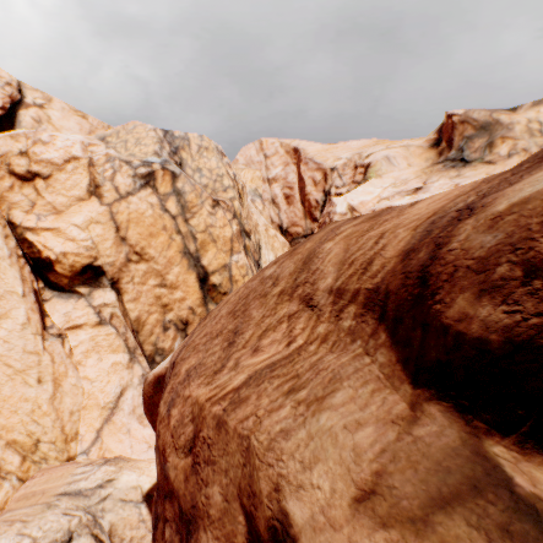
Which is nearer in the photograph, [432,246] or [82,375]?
[432,246]

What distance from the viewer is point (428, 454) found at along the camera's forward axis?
101 inches

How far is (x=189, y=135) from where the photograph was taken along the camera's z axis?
31.8 m

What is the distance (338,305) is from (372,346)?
2.44 ft

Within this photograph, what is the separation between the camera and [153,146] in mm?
28338

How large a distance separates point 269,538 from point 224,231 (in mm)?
27922

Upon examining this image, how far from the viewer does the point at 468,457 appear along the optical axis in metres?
2.50

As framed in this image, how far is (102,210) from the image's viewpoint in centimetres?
2372

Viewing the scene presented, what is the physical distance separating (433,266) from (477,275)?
1.83ft

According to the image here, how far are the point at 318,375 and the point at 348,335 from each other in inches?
24.2

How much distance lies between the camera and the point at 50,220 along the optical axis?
878 inches

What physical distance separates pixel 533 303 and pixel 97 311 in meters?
22.8

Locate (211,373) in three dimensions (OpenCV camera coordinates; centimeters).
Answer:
(-80, 135, 499)

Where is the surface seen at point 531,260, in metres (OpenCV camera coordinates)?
(1.54, -0.05, 2.50)

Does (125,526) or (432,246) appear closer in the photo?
(432,246)

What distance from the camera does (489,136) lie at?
3431cm

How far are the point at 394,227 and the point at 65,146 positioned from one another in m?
25.6

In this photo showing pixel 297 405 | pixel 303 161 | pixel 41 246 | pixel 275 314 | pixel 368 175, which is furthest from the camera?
pixel 303 161

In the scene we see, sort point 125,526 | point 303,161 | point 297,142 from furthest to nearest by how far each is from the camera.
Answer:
point 297,142
point 303,161
point 125,526

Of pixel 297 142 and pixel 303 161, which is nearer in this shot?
pixel 303 161

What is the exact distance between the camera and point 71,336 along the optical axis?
20721 millimetres

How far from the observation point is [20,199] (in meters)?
22.2

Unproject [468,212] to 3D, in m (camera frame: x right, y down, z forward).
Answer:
(1.69, -0.49, 3.62)
